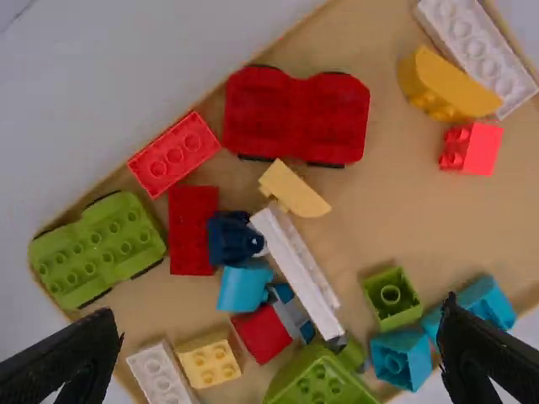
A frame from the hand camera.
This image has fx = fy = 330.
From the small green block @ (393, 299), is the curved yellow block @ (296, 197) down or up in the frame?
up

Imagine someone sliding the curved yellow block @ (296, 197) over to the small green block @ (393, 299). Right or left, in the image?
right

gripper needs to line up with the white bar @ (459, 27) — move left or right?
right

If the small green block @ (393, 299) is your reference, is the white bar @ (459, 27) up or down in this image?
up

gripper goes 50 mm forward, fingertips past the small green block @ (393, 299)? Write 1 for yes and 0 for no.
0

